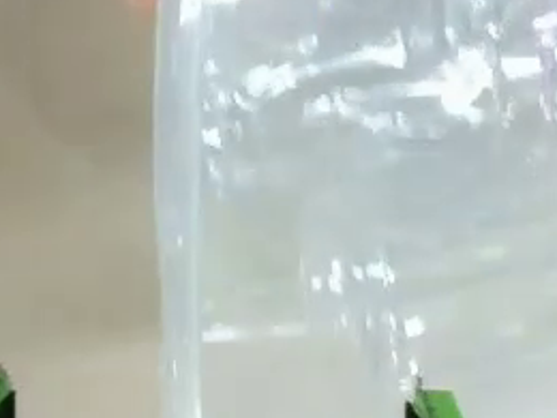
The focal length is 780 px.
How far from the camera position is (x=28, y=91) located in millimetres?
318

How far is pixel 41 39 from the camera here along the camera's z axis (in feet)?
1.026

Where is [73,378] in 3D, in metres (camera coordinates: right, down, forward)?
(-0.100, 0.084, 0.368)

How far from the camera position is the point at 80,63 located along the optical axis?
0.322m

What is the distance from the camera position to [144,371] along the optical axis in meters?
0.380

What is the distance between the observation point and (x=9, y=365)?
1.161 ft

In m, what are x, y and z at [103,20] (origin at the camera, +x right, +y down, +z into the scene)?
(-0.073, -0.081, 0.320)

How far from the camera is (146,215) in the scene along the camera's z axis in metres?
0.354

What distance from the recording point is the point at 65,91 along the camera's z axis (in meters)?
0.323

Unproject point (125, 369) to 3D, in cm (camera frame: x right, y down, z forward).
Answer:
(-7.5, 8.0, 37.6)

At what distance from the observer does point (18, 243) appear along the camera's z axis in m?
0.337

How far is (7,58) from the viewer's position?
310mm
